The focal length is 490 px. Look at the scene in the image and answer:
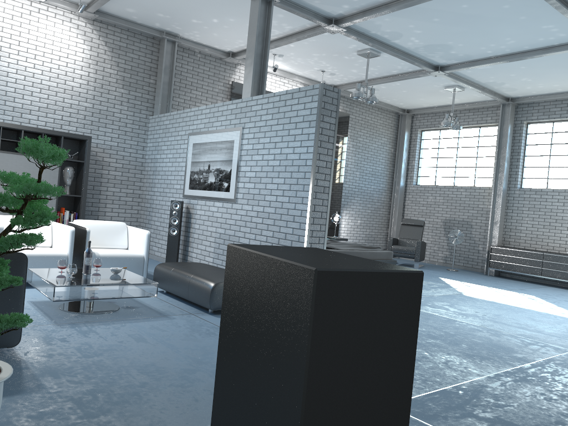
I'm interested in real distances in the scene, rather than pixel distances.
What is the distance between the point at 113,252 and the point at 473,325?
13.7ft

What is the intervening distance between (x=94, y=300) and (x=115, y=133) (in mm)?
4646

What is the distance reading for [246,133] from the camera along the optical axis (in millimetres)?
6498

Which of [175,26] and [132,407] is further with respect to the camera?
[175,26]

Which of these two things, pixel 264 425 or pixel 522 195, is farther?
pixel 522 195

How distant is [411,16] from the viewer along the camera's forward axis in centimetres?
709

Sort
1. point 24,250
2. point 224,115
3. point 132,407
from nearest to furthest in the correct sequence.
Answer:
point 132,407
point 24,250
point 224,115

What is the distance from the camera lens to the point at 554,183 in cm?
1059

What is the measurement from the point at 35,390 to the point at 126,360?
671 millimetres

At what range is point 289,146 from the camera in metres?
5.79

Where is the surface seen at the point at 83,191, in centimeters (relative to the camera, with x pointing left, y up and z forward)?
(313, 34, 768)

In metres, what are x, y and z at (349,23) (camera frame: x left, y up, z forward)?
(-0.96, 2.79, 7.25)

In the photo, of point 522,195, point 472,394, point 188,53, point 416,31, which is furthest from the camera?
point 522,195

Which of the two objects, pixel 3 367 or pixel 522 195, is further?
pixel 522 195

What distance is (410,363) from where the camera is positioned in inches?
23.3

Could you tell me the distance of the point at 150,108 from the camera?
8.89 meters

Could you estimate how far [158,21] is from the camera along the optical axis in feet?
27.1

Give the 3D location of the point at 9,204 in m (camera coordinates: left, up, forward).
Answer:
(1.31, 0.04, 2.34)

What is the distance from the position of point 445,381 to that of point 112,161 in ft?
22.5

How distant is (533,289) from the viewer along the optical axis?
9138mm

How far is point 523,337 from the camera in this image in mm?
5043

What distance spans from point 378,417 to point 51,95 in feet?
27.8

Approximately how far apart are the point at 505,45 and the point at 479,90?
2368 millimetres
